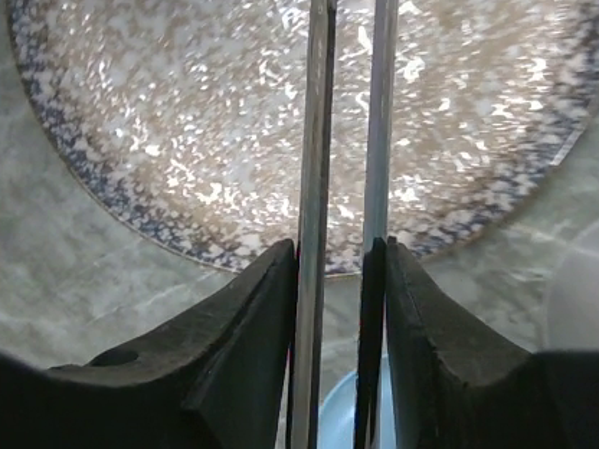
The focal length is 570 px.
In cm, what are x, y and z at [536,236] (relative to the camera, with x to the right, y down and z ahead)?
(11.0, 0.6, 25.5)

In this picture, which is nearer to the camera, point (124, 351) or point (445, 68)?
point (124, 351)

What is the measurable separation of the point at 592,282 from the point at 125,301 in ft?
0.705

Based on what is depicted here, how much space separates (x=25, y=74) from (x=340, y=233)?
0.159 meters

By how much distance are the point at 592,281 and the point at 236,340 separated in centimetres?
19.9

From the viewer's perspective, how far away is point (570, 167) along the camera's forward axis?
0.823ft

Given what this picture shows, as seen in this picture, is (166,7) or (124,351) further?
(166,7)

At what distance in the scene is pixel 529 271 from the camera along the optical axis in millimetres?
256

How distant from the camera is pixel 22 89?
0.287m

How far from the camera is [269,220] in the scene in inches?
10.29

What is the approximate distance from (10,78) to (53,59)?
3.6 centimetres

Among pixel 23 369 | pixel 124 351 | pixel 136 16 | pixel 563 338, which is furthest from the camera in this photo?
pixel 136 16

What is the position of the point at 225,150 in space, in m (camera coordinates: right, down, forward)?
(-0.034, -0.035, 0.265)

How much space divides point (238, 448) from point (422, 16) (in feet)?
0.705

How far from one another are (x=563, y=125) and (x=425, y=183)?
65mm

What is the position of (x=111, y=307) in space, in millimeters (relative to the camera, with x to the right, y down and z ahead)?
(-90, 39, 286)

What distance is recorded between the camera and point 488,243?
0.258m

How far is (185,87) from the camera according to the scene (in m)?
0.266

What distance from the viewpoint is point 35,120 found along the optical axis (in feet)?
0.941

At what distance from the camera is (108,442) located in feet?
0.176

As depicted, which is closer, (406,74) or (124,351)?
(124,351)

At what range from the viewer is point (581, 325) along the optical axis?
0.234m

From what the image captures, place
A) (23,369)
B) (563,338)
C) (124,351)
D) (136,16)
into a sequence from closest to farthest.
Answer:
(23,369) < (124,351) < (563,338) < (136,16)
